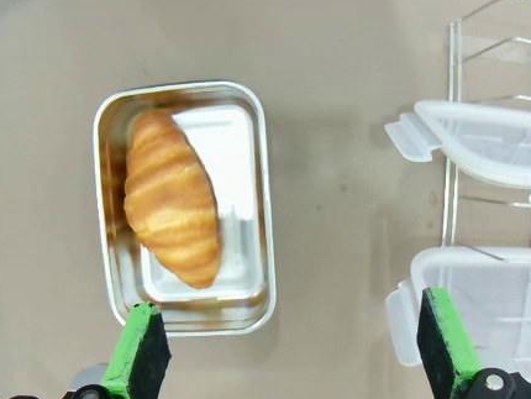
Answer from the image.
Physically, the croissant located at 169,199 is about 13.3 cm in length.
Width-wise, the croissant located at 169,199 comes in at 6.9 cm.
The container located at 219,114 lies at roughly 36.3 cm from the camera.
